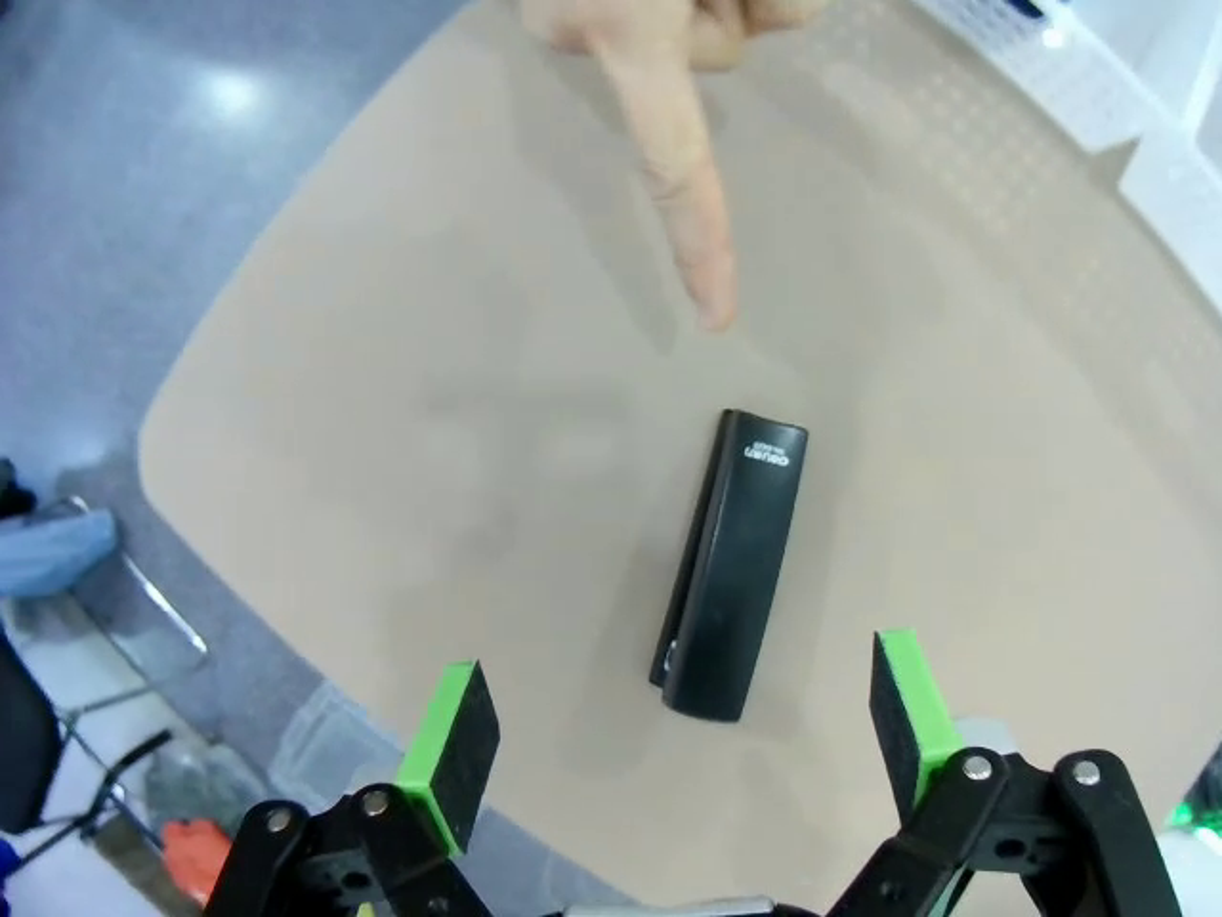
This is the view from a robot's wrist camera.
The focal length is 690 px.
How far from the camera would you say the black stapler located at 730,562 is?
About 23.7 centimetres from the camera.

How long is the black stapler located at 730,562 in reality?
Around 10.9 centimetres, longest side.

